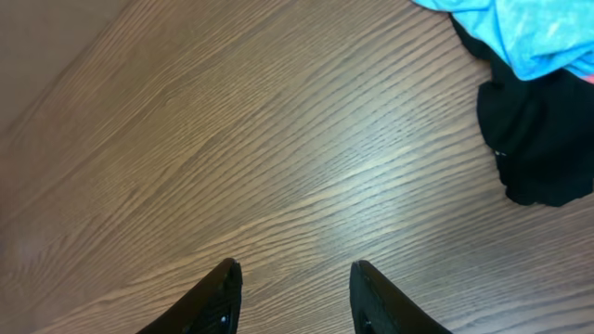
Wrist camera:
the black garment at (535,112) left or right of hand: right
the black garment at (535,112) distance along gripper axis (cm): 15.3
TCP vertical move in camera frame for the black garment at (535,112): up
